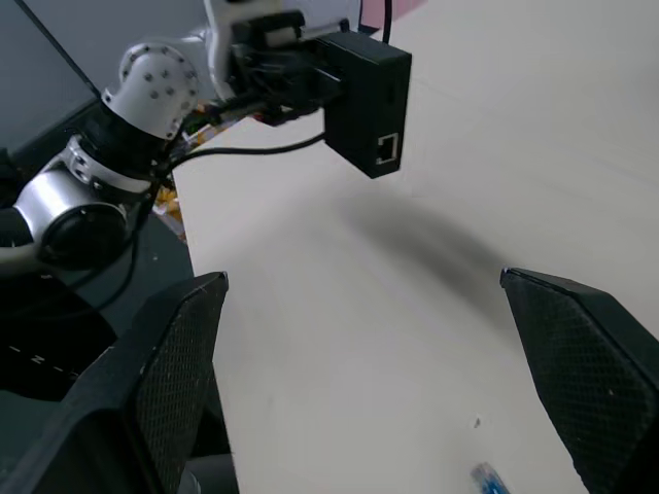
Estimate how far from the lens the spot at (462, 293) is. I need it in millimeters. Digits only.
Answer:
316
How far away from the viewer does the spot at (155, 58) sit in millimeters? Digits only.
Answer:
266
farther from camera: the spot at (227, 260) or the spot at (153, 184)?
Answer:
spot at (227, 260)
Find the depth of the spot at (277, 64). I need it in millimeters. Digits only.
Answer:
225
